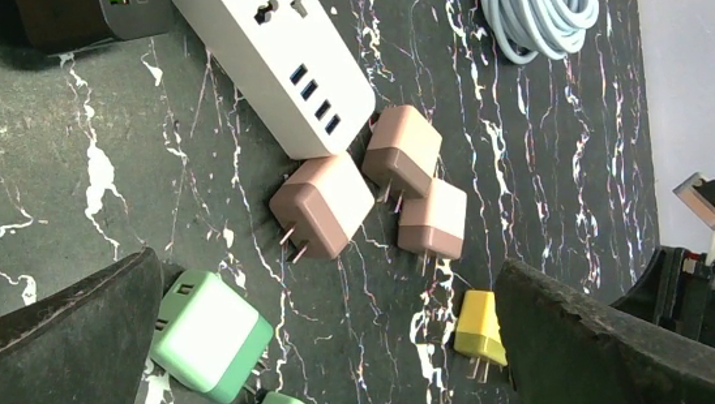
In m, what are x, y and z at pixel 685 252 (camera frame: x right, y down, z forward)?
(0.224, 0.034, 0.395)

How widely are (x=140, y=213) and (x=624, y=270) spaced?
60.0 centimetres

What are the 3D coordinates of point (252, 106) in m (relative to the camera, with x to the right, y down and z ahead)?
(-0.053, -0.048, 0.280)

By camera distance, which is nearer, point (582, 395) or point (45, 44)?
point (582, 395)

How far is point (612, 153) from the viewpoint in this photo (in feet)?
2.133

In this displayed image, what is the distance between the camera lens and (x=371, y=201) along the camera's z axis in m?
0.311

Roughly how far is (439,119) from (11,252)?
28.3 cm

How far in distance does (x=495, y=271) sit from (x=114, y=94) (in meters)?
0.325

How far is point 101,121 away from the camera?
0.226 meters

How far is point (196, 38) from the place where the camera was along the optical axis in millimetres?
259

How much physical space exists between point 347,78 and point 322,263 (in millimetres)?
103

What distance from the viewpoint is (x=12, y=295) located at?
201mm

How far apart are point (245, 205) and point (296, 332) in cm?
7.6

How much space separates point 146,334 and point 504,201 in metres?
0.373

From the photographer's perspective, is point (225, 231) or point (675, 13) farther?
point (675, 13)

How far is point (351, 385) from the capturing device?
33.3 cm

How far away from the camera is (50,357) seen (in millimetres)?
90

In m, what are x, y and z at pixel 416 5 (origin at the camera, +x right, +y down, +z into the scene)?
(0.040, -0.133, 0.383)

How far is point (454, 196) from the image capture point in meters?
0.369

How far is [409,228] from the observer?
353 millimetres

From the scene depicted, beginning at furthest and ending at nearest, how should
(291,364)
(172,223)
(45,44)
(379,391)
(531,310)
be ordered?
(379,391)
(291,364)
(172,223)
(45,44)
(531,310)

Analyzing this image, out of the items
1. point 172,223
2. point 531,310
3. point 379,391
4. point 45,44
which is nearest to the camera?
point 531,310
